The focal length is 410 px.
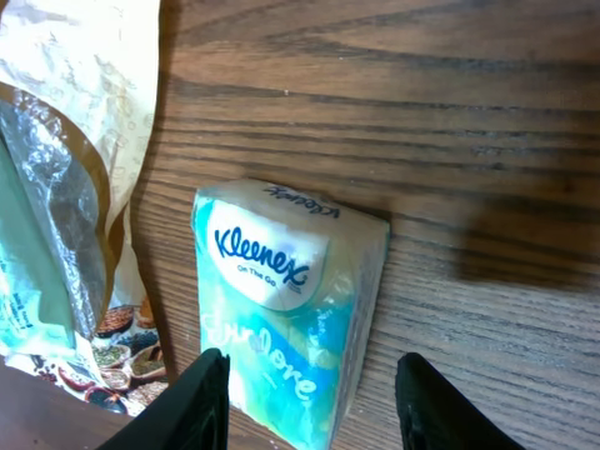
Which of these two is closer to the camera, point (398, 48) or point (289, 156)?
point (398, 48)

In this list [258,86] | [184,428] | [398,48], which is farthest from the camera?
[258,86]

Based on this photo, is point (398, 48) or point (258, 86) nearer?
point (398, 48)

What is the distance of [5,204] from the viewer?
137mm

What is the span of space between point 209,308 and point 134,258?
0.208 ft

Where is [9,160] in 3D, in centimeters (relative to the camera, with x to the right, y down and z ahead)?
(-9.3, -2.1, 13.4)

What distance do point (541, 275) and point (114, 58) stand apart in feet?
0.450

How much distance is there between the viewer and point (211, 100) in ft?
0.432

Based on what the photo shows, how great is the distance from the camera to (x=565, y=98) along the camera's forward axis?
8.2cm

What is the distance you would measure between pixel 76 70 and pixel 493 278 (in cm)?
13.7

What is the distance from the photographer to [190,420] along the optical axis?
7.0 cm

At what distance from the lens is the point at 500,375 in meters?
0.112

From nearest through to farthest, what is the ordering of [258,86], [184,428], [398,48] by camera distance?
[184,428]
[398,48]
[258,86]

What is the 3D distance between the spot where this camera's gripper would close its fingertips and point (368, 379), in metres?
0.050

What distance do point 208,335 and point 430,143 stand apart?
0.087 metres

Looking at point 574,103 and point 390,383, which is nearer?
point 574,103

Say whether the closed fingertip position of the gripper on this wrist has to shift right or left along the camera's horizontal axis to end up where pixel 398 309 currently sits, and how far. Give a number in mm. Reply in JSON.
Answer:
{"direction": "right", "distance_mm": 24}

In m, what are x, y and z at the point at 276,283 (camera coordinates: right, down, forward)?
(-0.006, 0.015, 0.103)

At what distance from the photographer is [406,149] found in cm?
10.4

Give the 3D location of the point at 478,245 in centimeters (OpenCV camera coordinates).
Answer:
(4.6, 0.5, 10.2)

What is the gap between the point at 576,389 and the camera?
0.101 metres

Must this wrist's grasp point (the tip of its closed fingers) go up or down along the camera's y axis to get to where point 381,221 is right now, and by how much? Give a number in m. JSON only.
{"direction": "up", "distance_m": 0.035}

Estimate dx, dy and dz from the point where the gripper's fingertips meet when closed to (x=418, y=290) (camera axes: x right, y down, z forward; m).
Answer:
(0.029, -0.015, 0.021)

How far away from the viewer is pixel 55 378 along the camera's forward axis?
0.216 meters

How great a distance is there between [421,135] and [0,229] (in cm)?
13.8

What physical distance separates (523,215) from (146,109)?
11.9 centimetres

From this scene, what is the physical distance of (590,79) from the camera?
7.9cm
